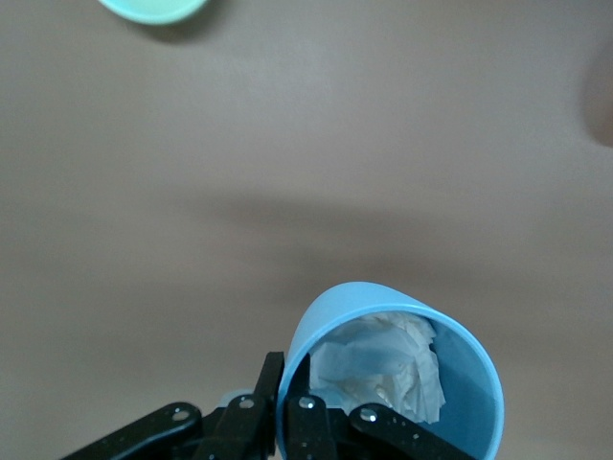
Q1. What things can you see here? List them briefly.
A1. A blue cup with crumpled white material inside, a black gripper, and part of a pale green round object on a grey surface.

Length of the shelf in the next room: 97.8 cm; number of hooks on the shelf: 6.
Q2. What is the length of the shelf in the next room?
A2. 97.8 cm

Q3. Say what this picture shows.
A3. It shows a black gripper holding a light blue cup with crumpled white material in it, above a plain grey surface.

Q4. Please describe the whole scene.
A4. A black gripper at the bottom of the view is holding a light blue cup by its rim, and crumpled white material that looks like tissue is inside the cup. Below is a plain, smooth grey surface with soft shadows. Part of a pale green round object shows at the top edge.

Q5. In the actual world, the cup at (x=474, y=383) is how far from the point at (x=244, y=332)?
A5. Approx. 373 mm.

